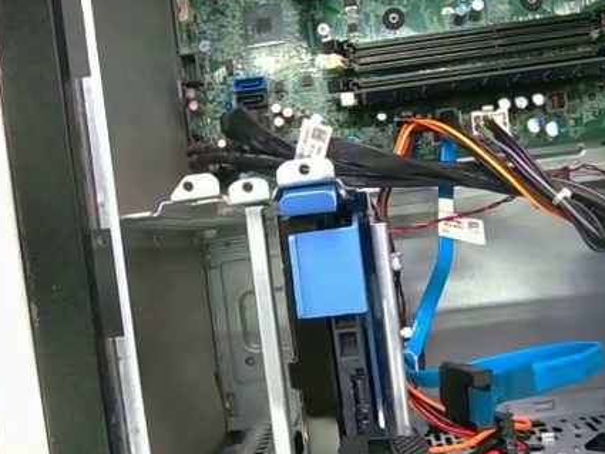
Input: Point <114, 404> or point <207, 380>: which one is nearer the camera? Use a full sentence.
Output: Measured from the camera, the closer of point <114, 404> and point <207, 380> is point <114, 404>.
Input: Point <483, 426> or point <147, 352>: which one is nearer the camera? Use a full sentence.
Output: Measured from the camera, the closer of point <483, 426> and point <147, 352> is point <483, 426>.
Input: Point <423, 24> or point <60, 414>: which one is nearer the camera? Use a full sentence.
Output: Measured from the camera, the closer of point <423, 24> and point <60, 414> is point <60, 414>.
Input: Can you tell how far the disk located at <322, 261> is from the camera? Use a full sentence.
Output: The estimated depth of the disk located at <322, 261> from the camera is 17.2 cm.
Input: How far is it from the disk located at <322, 261> over to point <60, 414>? Use a full sentence.
Output: The segment joining the disk located at <322, 261> and point <60, 414> has a length of 8.8 cm.
Input: Need depth of point <345, 389> from the camera. Use a full sentence.
Output: Point <345, 389> has a depth from the camera of 17.6 cm.
Input: I'm wondering how far point <207, 380> is from point <483, 426>. Use a full sentence.
Output: The 3D distance between point <483, 426> and point <207, 380> comes to 16.8 cm.
Input: Between point <423, 24> and point <114, 404>, how far is it? Use a full sentence.
Output: Point <114, 404> and point <423, 24> sit about 24.8 cm from each other.
